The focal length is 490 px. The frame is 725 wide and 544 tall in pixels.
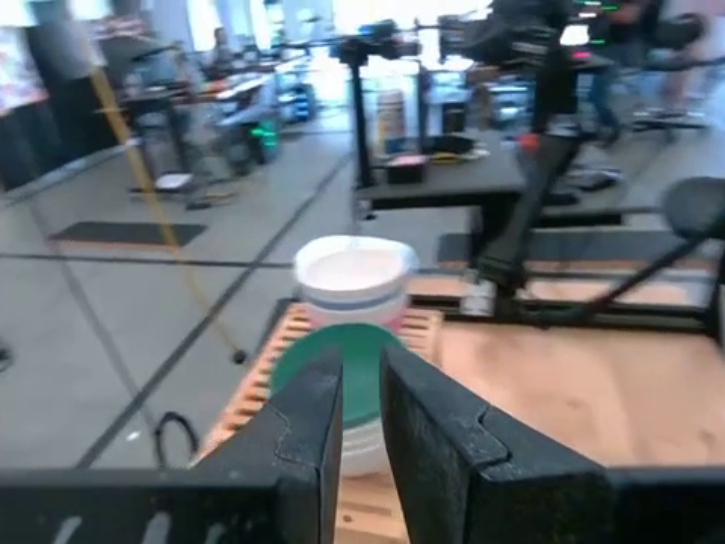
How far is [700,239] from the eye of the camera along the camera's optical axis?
90.7 cm

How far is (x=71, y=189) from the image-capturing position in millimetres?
4837

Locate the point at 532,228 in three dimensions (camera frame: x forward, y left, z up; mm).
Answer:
(1005, -335, 85)

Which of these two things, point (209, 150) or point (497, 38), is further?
point (209, 150)

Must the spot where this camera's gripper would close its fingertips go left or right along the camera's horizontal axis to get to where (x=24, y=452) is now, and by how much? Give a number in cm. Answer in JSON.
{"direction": "left", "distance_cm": 138.9}

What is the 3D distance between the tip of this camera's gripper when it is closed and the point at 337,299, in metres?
0.523

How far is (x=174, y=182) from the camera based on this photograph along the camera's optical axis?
442.1 cm

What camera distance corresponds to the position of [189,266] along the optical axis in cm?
318.8

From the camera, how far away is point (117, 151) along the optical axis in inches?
216.54

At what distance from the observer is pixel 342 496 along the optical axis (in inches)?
19.77

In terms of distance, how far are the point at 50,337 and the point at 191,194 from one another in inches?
82.56

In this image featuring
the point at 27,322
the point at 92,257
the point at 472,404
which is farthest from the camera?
the point at 92,257

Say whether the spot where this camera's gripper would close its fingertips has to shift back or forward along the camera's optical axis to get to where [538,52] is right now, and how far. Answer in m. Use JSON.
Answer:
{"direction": "forward", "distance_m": 0.624}

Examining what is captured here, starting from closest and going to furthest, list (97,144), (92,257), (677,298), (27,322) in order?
(677,298), (27,322), (92,257), (97,144)

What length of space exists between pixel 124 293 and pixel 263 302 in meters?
0.955

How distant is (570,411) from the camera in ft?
2.650

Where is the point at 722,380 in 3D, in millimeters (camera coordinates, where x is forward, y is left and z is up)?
(848, -590, -178)

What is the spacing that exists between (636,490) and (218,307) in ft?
9.228

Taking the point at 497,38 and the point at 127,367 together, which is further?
the point at 127,367

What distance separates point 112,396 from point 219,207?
229.8 cm

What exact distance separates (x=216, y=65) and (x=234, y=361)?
138.52 inches

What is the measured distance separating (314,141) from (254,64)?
1.119 m

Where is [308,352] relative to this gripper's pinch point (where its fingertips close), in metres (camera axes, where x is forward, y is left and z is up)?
(0.440, 0.063, -0.071)

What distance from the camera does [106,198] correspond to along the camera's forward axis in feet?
15.052

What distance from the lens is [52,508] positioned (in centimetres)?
3.2

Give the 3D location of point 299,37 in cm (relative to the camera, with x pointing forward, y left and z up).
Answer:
(495.6, 64.9, 239.4)
